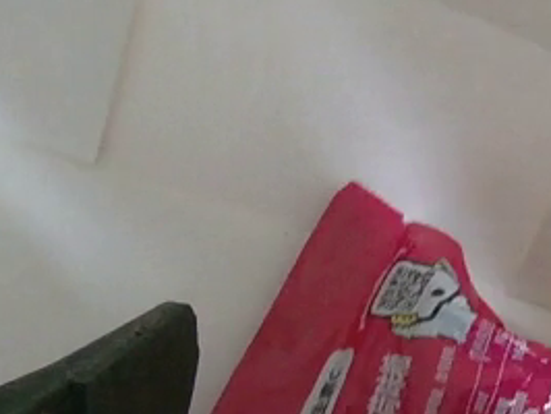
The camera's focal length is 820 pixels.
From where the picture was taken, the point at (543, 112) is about 20.8 cm away.
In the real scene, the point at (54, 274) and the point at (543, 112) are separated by 12.5 cm, point to point.
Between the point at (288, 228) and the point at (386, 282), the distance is 2.6 cm.
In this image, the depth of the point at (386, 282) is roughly 17.2 cm.
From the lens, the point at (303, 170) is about 19.1 cm away.
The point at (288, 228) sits 18.5 cm from the camera.
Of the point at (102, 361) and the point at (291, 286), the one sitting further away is the point at (291, 286).
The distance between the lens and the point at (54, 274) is 17.2 cm.
